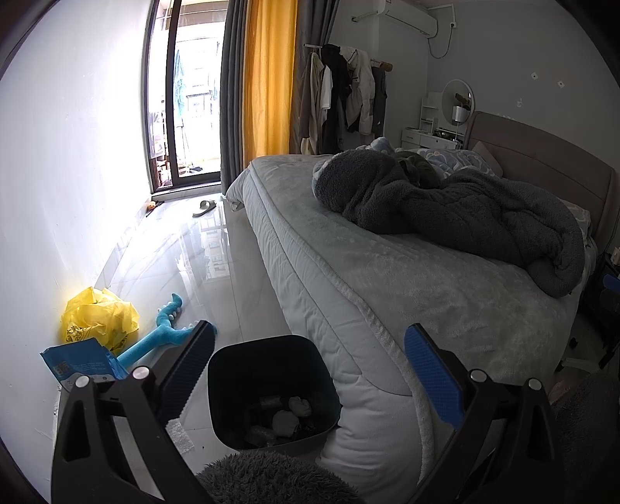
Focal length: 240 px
- The spot at pixel (267, 116) — depth?
[a] 1.72m
[b] 6.98m
[c] 4.37m
[d] 2.74m
- [a] 1.72m
- The spot at pixel (253, 353) — depth?
[a] 2.17m
[b] 0.46m
[c] 1.00m
[d] 0.21m
- [b] 0.46m
- The spot at pixel (162, 158) — depth?
[a] 1.19m
[b] 1.88m
- [b] 1.88m
- The spot at pixel (402, 296) — depth?
[a] 0.73m
[b] 0.07m
[c] 0.34m
[d] 0.15m
- [c] 0.34m
- The spot at pixel (318, 111) — depth?
[a] 1.65m
[b] 2.34m
[c] 1.16m
[d] 3.33m
- [a] 1.65m
- The spot at pixel (247, 202) — depth?
[a] 0.73m
[b] 1.09m
[c] 1.64m
- [b] 1.09m
